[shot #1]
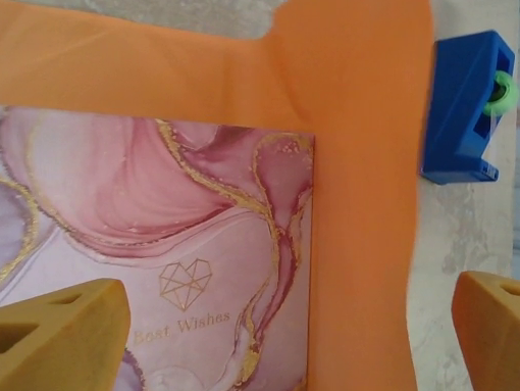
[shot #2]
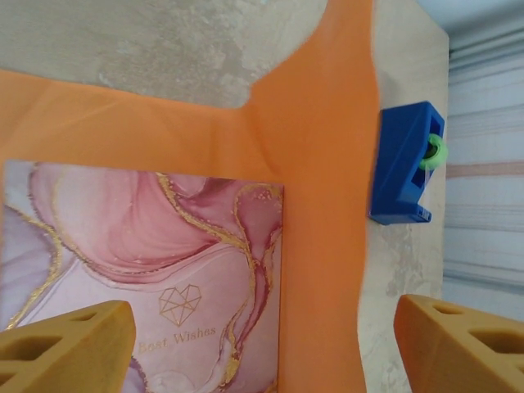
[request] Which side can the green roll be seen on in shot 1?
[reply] Right
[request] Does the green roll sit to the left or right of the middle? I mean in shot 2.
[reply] Right
